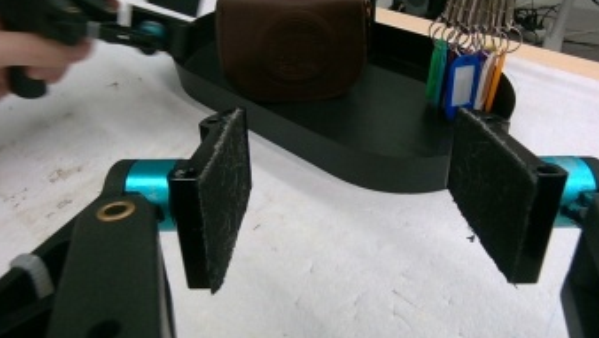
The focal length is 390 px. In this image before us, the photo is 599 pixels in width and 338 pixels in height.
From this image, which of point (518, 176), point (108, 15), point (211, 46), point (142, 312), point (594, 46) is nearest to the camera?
point (142, 312)

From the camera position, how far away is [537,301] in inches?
7.01

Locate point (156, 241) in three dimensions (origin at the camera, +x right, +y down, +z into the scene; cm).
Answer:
(-2.4, 1.2, 6.6)

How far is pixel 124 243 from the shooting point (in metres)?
0.064

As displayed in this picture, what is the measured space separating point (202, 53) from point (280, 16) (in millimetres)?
145

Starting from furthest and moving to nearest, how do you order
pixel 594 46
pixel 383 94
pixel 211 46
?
pixel 594 46
pixel 211 46
pixel 383 94

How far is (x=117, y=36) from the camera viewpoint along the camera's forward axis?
9.09 inches

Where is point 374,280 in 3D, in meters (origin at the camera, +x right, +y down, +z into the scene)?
(0.038, 0.056, 0.194)

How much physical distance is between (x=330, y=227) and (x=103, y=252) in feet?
0.544

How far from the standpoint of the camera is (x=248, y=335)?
0.180 meters

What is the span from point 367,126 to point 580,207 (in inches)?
8.15

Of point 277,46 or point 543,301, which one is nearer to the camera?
point 543,301

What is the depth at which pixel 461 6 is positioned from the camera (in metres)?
0.226

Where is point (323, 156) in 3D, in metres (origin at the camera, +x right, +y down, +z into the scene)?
(0.015, -0.008, 0.244)

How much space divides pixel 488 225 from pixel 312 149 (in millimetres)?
163

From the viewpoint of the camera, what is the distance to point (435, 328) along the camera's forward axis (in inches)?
6.86

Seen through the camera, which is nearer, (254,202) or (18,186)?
(254,202)

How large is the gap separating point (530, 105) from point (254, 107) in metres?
0.211

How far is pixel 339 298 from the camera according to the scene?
18.8 centimetres

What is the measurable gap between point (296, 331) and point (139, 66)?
305 mm

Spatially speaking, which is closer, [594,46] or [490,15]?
[490,15]

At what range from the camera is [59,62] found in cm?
25.2

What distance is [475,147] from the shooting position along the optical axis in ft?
0.316
